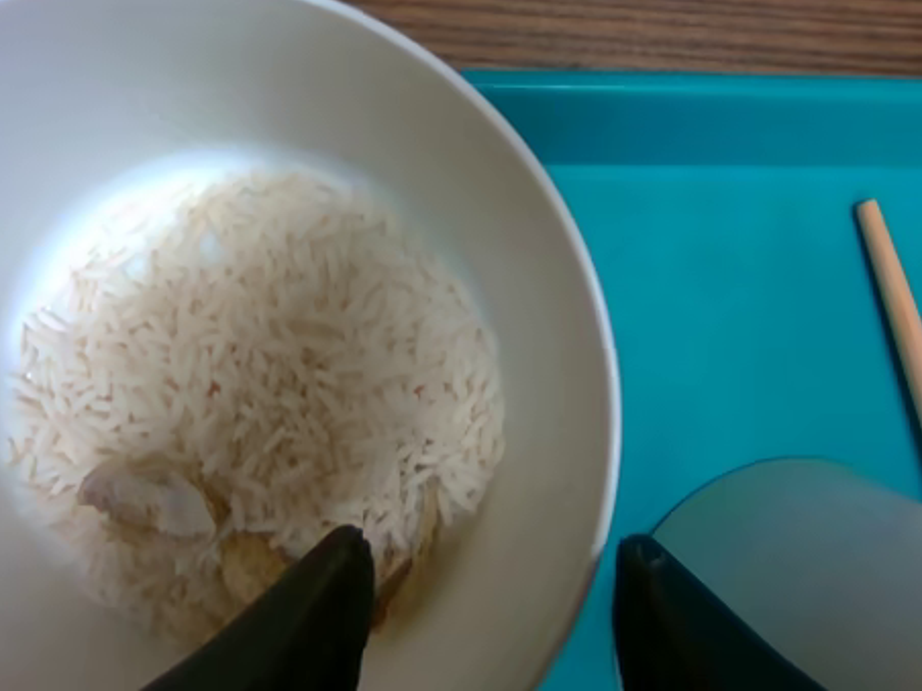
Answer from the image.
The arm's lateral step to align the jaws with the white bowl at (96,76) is 2 inches to the left.
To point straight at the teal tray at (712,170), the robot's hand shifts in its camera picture up.
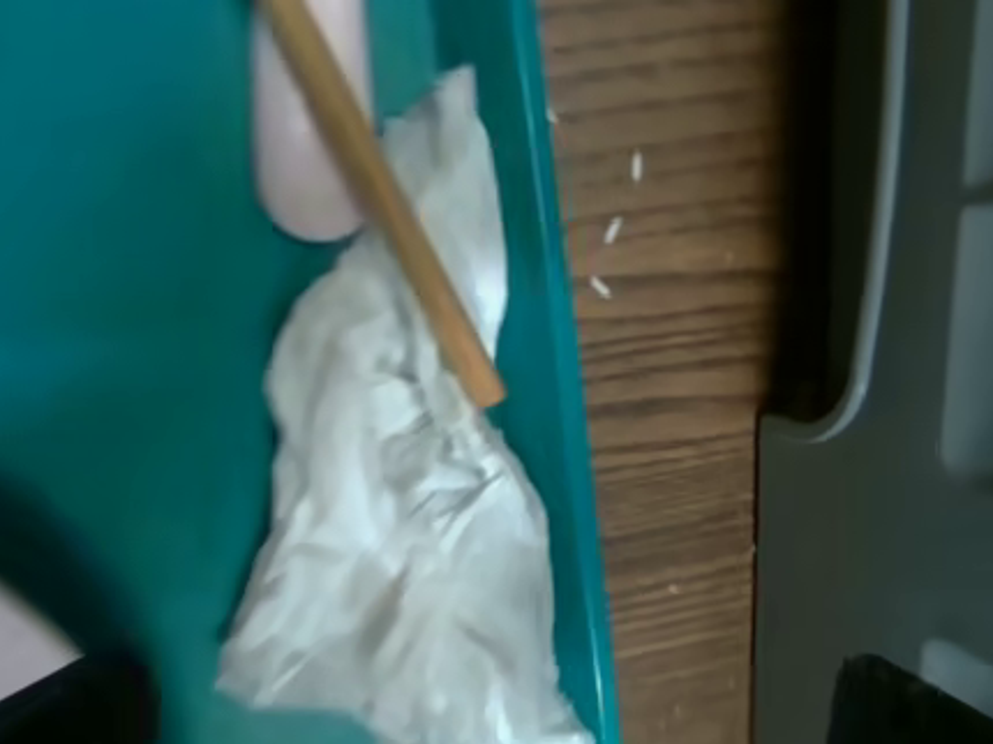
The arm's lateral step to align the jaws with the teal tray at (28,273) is 3 inches to the left.
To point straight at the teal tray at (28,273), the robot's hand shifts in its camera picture up.
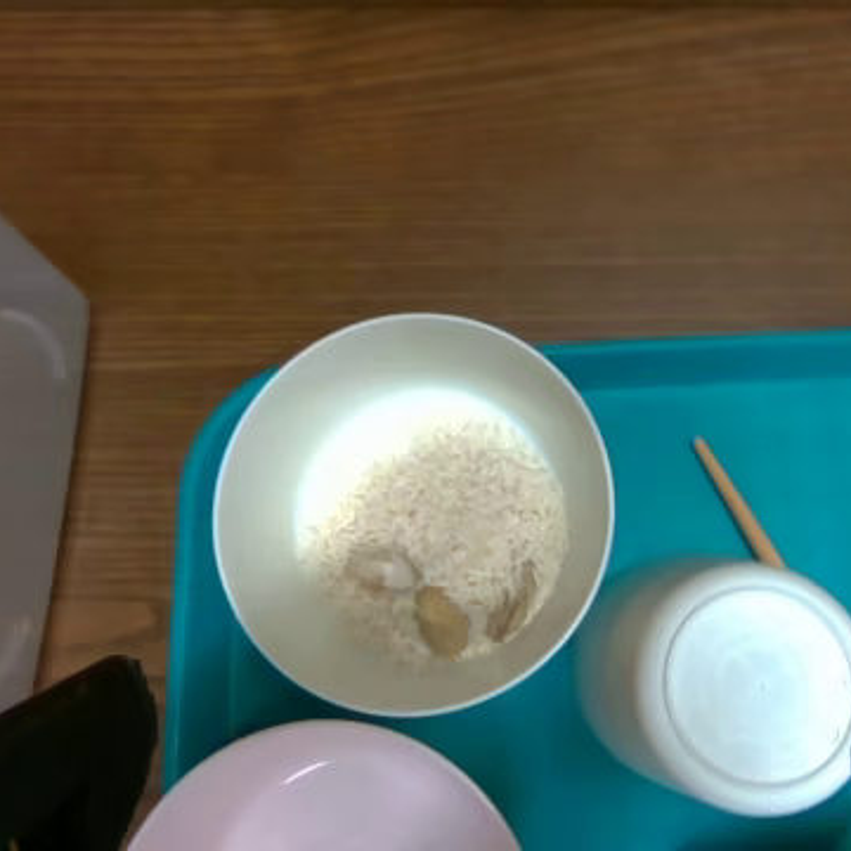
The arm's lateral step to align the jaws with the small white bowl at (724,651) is 2 inches to the right.
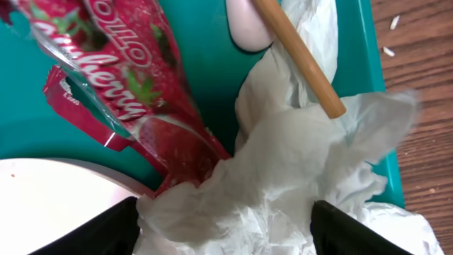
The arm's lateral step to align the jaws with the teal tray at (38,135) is 4 inches to the left.
